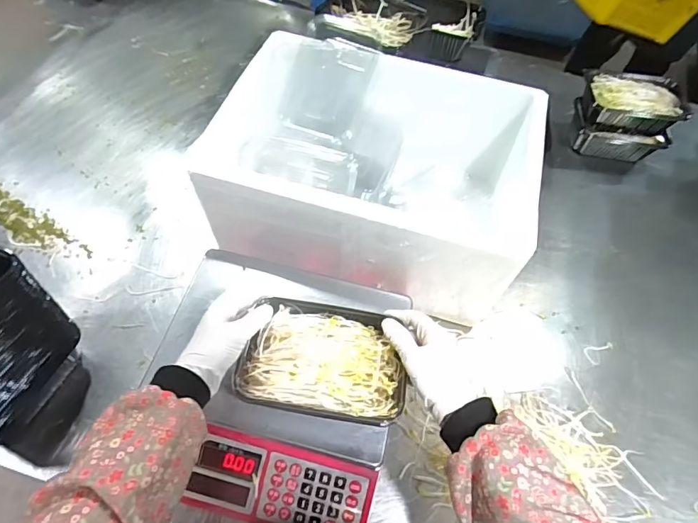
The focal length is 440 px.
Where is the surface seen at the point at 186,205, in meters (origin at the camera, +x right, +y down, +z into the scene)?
(-0.289, -0.101, 0.782)

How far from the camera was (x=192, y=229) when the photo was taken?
0.762 metres

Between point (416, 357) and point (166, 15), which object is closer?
point (416, 357)

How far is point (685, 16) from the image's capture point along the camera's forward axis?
141.4 centimetres

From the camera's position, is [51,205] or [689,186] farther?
[689,186]

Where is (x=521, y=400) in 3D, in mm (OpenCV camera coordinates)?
(254, 204, 644)

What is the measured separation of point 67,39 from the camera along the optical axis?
1040 mm

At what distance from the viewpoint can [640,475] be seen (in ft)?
1.974

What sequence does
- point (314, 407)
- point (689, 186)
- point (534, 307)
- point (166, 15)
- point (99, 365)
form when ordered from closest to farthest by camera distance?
point (314, 407) < point (99, 365) < point (534, 307) < point (689, 186) < point (166, 15)

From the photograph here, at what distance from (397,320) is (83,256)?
1.785 ft

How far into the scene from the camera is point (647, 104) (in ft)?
2.649

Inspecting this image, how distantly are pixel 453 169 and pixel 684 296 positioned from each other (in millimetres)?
438

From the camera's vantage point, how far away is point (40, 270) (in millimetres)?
695

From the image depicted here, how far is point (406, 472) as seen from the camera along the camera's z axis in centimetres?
58.0

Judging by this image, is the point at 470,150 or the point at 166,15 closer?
the point at 470,150

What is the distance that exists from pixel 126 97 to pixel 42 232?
35.2 centimetres

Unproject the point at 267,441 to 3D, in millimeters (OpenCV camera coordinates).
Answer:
(-96, 212, 515)

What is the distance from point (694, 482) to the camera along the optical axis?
60.3 cm

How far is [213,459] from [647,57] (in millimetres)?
2139

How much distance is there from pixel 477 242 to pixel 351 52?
0.368 m

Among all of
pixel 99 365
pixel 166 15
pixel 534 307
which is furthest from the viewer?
pixel 166 15

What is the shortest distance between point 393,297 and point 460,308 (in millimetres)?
116

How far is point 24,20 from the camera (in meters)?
1.067
